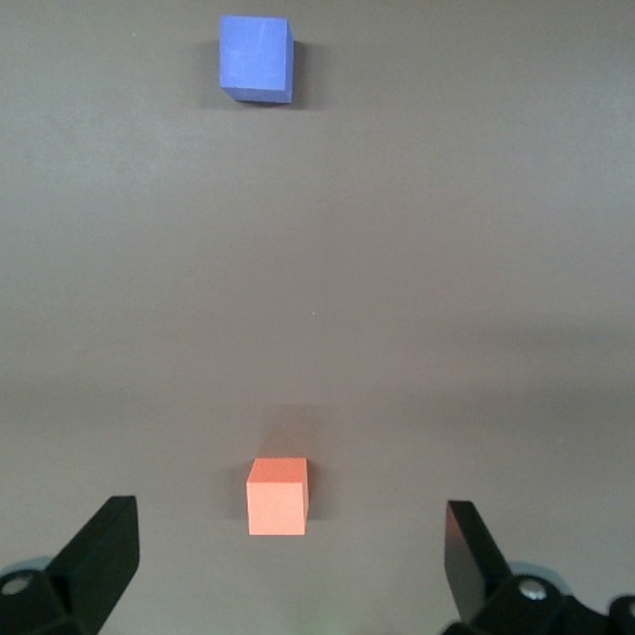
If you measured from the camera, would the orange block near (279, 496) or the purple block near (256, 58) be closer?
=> The purple block.
